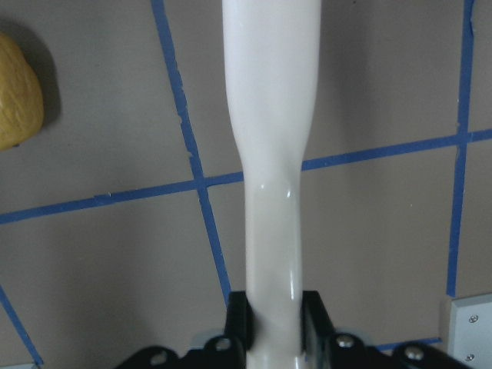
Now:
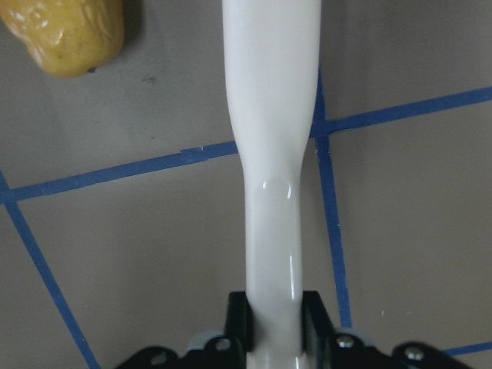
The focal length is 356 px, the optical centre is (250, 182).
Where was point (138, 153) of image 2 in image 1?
[61, 197]
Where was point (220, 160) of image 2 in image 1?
[124, 204]
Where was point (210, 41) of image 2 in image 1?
[110, 120]
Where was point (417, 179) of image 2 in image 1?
hidden
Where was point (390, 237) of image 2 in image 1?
hidden
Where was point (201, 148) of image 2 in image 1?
[109, 195]
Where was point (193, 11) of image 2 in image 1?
[96, 100]
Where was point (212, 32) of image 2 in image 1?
[111, 114]
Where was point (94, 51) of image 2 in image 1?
[14, 136]
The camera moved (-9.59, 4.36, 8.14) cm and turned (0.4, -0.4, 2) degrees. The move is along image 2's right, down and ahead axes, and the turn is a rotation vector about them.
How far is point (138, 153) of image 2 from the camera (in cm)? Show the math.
Same point in image 1: (61, 197)
Lens distortion: small
Without the rotation = (61, 197) rotated by (-0.4, 0.4, -2) degrees = (65, 206)
Disparity in x = 65 - 138 = -73 px
Pixels from centre = 65 - 250 = -185 px
Depth = (focal length * move right - pixels from centre * move ahead) / disparity = (356 * (-9.59) - (-185) * 8.14) / (-73) = (-3414.04 - (-1505.9)) / (-73) = -1908.14 / (-73) = 26.1 cm
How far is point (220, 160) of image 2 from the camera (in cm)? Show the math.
Same point in image 1: (124, 204)
Lens distortion: small
Without the rotation = (124, 204) rotated by (-0.4, 0.4, -2) degrees = (128, 211)
Disparity in x = 128 - 220 = -92 px
Pixels from centre = 128 - 250 = -122 px
Depth = (focal length * move right - pixels from centre * move ahead) / disparity = (356 * (-9.59) - (-122) * 8.14) / (-92) = (-3414.04 - (-993.08)) / (-92) = -2420.96 / (-92) = 26.3 cm
